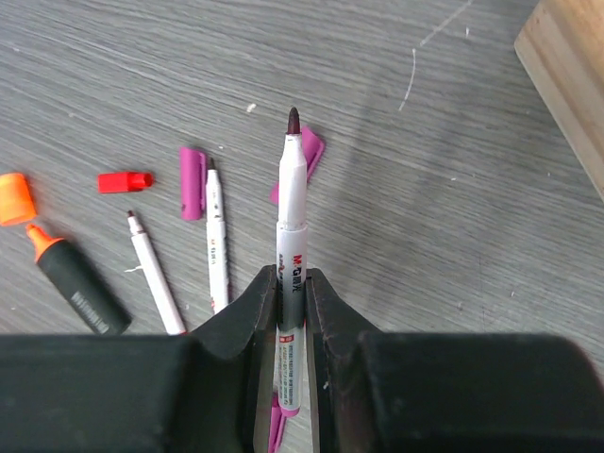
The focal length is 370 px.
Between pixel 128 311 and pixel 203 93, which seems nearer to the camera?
pixel 203 93

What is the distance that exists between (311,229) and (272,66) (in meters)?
0.090

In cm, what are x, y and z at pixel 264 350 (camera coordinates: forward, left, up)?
(8.5, 0.7, -2.7)

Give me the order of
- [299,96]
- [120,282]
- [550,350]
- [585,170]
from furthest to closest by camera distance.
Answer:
[120,282] > [299,96] > [585,170] > [550,350]

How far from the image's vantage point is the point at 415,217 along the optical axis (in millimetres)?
182

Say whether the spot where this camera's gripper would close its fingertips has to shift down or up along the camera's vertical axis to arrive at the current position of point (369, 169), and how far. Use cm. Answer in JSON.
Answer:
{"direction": "up", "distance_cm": 4.9}

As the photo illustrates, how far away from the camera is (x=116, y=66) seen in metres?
0.229

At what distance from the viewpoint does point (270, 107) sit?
0.658ft

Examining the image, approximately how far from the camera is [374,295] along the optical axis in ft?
0.631

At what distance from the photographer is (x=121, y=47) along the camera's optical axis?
22.7 centimetres

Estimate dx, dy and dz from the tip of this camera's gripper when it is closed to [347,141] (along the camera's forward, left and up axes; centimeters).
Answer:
(4.0, -2.8, 6.4)

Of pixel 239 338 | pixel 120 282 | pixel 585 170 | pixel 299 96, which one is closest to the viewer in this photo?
pixel 239 338

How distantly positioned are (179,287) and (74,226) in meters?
0.091

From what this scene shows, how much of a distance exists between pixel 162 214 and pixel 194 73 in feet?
0.282

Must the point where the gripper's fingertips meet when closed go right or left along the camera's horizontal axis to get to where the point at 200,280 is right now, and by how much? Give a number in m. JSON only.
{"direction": "left", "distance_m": 0.056}

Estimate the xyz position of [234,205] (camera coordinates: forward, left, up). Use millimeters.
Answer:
(212, 36, 15)

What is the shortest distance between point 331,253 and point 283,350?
74mm

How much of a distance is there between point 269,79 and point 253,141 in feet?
0.110

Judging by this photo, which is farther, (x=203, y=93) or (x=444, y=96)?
(x=203, y=93)

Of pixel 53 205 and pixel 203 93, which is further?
pixel 53 205

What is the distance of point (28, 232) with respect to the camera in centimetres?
24.9

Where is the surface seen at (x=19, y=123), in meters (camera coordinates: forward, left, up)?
(0.259, 0.196, 0.076)

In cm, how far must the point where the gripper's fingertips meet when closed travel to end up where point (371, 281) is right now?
5.9

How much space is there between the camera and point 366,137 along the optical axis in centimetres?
18.6

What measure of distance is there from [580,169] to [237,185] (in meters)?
0.165

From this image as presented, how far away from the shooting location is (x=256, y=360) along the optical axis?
0.237ft

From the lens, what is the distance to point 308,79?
7.58 inches
